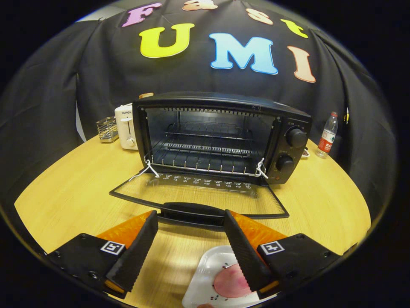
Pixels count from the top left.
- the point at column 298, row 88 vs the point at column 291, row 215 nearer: The point at column 291, row 215.
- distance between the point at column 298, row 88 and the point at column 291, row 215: 0.744 metres.
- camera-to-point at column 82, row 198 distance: 0.168 metres.
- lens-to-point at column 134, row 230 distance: 0.083 metres.
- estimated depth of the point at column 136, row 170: 0.274 metres.
